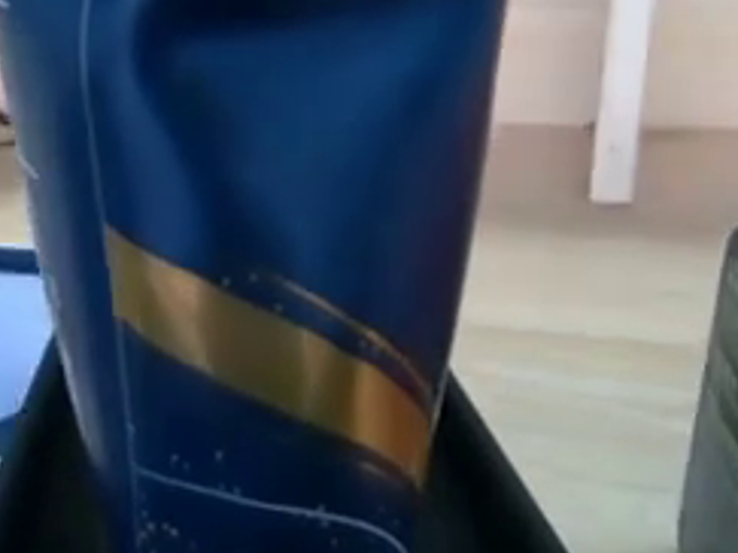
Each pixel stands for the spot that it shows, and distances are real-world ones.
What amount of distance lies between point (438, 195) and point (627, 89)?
437 millimetres

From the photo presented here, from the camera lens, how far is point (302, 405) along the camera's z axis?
6.5 cm

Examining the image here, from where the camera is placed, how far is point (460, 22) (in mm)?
58

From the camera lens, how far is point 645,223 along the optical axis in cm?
46.8

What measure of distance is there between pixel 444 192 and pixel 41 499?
4.8 centimetres

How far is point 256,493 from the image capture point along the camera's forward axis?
0.067 meters

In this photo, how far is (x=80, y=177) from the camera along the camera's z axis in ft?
0.191

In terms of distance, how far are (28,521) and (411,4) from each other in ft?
0.182

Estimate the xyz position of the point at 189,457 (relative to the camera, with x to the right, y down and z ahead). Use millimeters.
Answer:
(-12, 12, 66)

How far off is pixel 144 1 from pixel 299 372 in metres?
0.025

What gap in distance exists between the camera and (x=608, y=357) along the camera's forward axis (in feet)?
1.231

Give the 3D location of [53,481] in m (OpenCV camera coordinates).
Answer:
(-0.029, 0.019, 0.089)

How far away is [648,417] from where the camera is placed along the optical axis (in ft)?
1.130

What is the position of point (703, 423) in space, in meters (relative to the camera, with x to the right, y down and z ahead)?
(0.077, 0.036, 0.258)

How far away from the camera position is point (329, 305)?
6.2cm

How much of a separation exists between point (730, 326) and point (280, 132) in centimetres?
19.8

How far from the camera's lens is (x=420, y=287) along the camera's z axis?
2.57 inches
